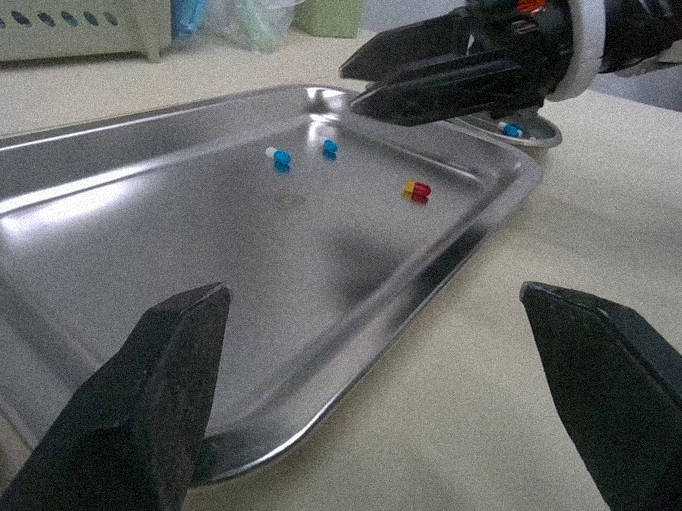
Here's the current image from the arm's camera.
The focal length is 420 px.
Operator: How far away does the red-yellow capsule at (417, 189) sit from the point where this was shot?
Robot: Roughly 26.3 centimeters
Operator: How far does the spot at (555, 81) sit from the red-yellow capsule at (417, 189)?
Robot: Roughly 9.5 centimeters
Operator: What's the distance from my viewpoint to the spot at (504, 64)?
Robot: Roughly 18.6 centimeters
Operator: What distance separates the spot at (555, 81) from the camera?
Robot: Roughly 19.6 centimeters
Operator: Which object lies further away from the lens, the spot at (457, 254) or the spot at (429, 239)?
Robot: The spot at (429, 239)
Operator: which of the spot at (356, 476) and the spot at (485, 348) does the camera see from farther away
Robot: The spot at (485, 348)
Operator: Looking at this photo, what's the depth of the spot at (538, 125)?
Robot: Roughly 36.9 centimeters
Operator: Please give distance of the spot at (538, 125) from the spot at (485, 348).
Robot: Roughly 27.6 centimeters
